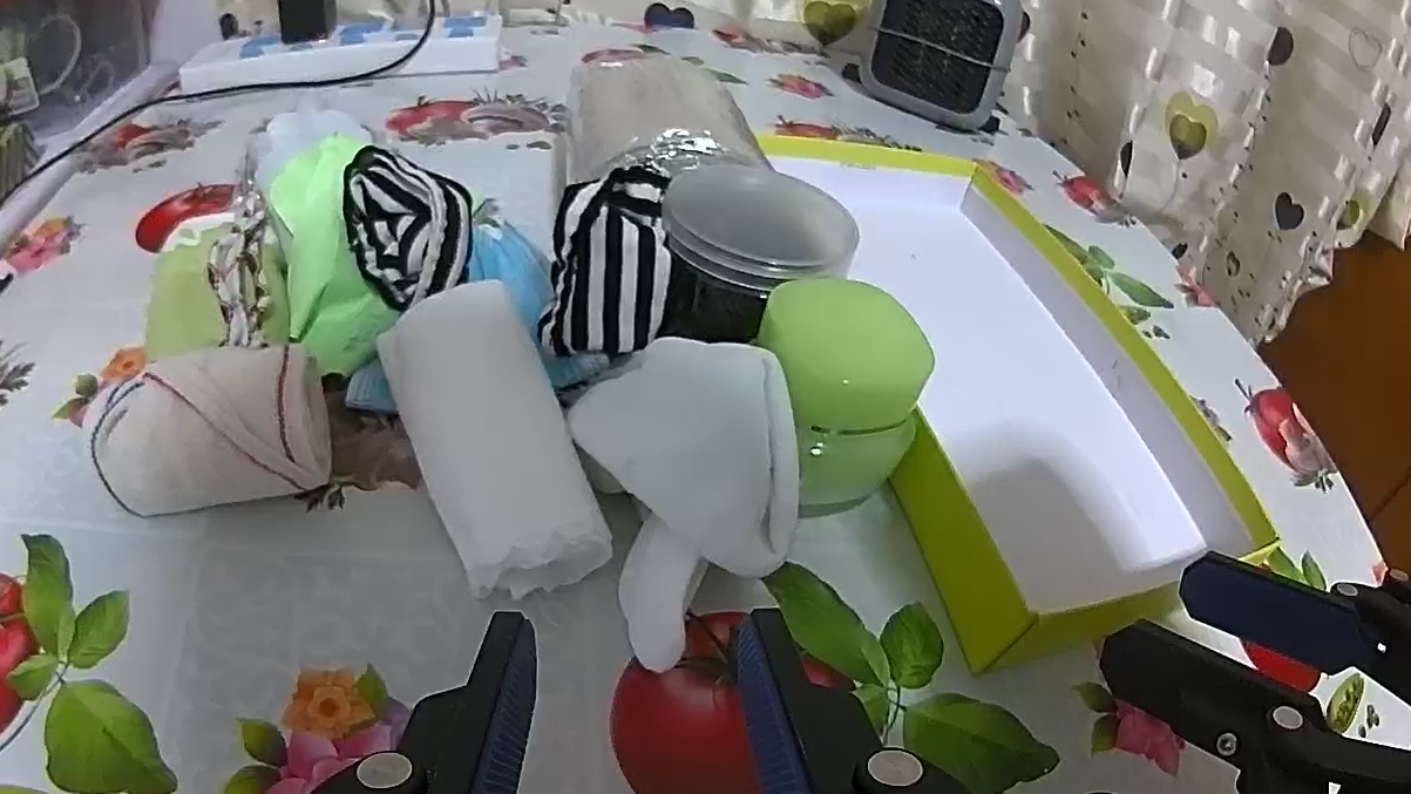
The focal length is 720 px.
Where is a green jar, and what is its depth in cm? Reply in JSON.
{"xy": [852, 350], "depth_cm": 19.2}
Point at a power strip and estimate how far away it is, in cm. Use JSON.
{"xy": [467, 42], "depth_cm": 45.8}
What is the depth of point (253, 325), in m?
0.22
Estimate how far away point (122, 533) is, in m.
0.19
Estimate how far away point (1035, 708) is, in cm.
18.5
